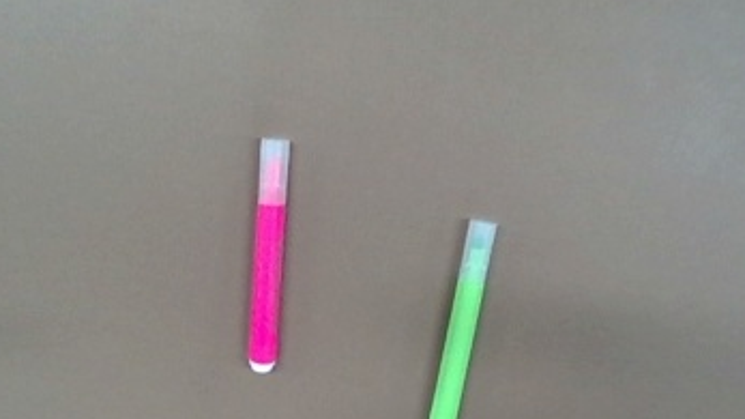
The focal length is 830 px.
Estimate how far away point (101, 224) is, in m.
0.46
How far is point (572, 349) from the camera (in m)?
0.49
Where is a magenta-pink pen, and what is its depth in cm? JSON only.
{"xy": [269, 254], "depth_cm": 46.4}
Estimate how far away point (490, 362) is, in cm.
49.0
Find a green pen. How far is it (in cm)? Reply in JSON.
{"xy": [462, 331], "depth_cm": 47.4}
